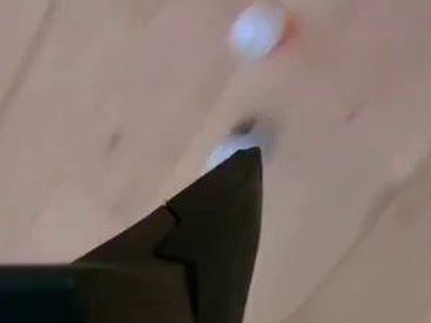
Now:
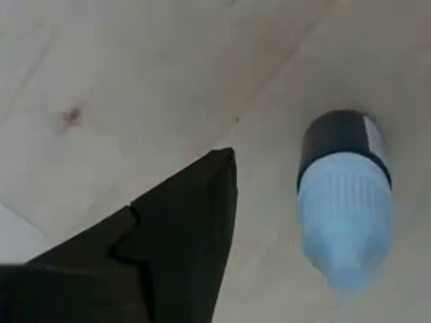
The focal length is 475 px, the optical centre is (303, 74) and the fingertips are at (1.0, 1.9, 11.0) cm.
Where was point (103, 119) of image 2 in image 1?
[132, 139]
